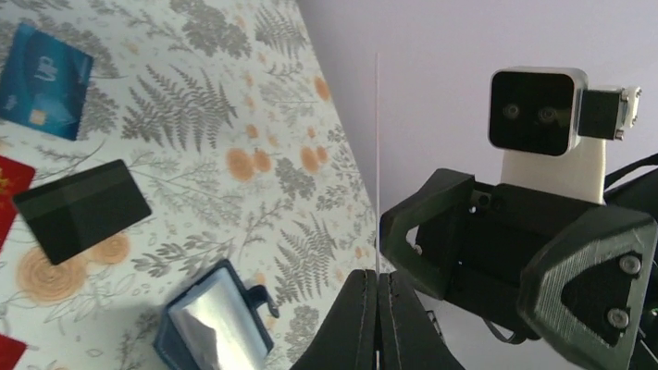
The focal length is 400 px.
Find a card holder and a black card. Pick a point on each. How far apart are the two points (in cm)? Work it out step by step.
Card holder: pixel (171, 347), depth ≈ 30.2 cm
Black card: pixel (76, 210), depth ≈ 29.0 cm
Gap across the image ≈ 12.4 cm
Depth gap = 30.2 − 29.0 = 1.2 cm
Distance = √(gap across the image² + depth gap²) = √(12.4² + 1.2²) = 12.5 cm
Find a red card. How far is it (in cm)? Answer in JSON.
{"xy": [5, 176], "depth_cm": 26.0}
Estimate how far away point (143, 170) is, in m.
0.350
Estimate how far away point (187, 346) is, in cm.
31.9
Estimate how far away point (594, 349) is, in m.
0.142
